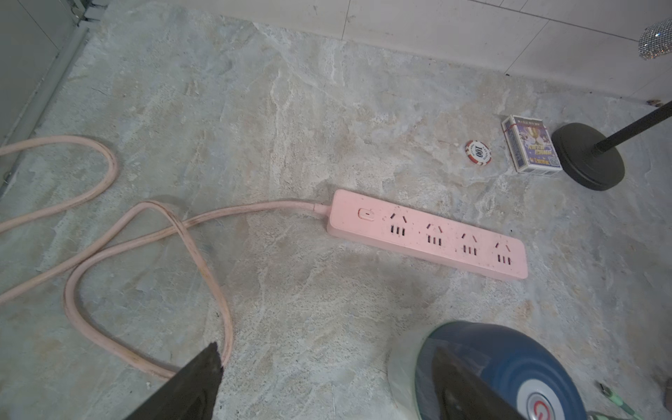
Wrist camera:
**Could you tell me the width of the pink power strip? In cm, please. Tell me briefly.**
Around 4.7 centimetres across.

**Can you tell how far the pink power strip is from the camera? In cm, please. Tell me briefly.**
It's 24.4 centimetres away.

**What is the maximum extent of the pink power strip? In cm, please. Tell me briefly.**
close to 22.3 centimetres

